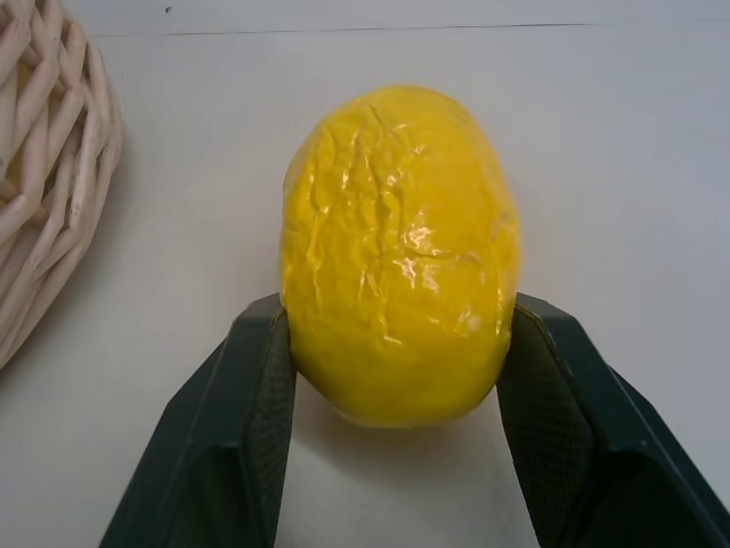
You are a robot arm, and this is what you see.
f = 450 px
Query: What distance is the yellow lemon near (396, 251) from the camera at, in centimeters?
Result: 7.5 cm
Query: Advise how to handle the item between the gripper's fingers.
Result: Hold it with gentle, even pressure on both sides so its wrinkled surface isn't damaged and it doesn't slip.
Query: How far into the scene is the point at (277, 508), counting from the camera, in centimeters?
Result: 7.4 cm
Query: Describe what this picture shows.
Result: A dark two-fingered gripper is around a shiny, wrinkled yellow rounded object above a white surface, with part of a pale woven basket at the left.
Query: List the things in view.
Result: Yellow rounded object, woven basket, gripper fingers, white surface
